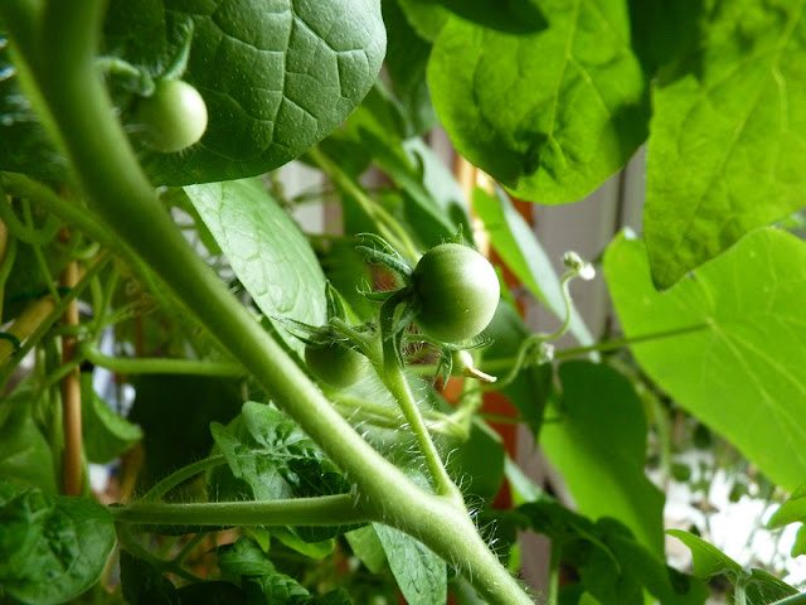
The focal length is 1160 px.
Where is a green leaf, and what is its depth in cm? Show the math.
Pixel: (606, 450)
Edge pixels: (571, 362), (656, 556)
Apparent span = sqrt((656 - 571)**2 + (556 - 362)**2) = 212 px
Real span ~ 5.9 cm
Distance = focal length * real span / apparent span = 1160 * 5.9 / 212 = 32.3 cm
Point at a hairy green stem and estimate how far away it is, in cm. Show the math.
Pixel: (249, 512)
Edge pixels: (113, 514), (375, 514)
Apparent span = 375 - 113 = 262 px
Real span ~ 3.8 cm
Distance = focal length * real span / apparent span = 1160 * 3.8 / 262 = 16.8 cm
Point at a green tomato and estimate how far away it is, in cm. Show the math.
Pixel: (455, 293)
Edge pixels: (452, 342), (456, 243)
Apparent span = sqrt((456 - 452)**2 + (342 - 243)**2) = 99 px
Real span ~ 1.3 cm
Distance = focal length * real span / apparent span = 1160 * 1.3 / 99 = 15.2 cm
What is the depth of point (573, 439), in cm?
33.6
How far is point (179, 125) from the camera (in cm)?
15.1
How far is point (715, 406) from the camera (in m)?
0.314
